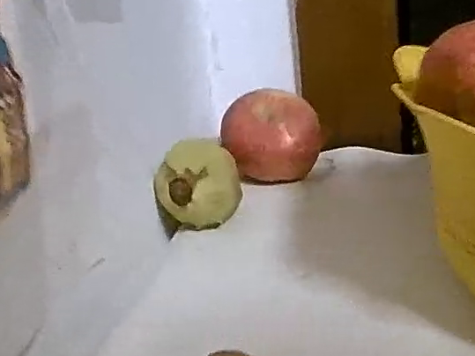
<question>If the arms must not cross, with one working from the image's left and the other from its right, which object goes to the right arm, the red apple located at x=270, y=133 or the pale green fruit located at x=196, y=181?</question>
<answer>the red apple</answer>
<question>To push the pale green fruit located at x=196, y=181 away from the red apple located at x=270, y=133, should I put my hand on the left or right side of the pale green fruit located at x=196, y=181, as seen from the camera?</question>
<answer>right</answer>
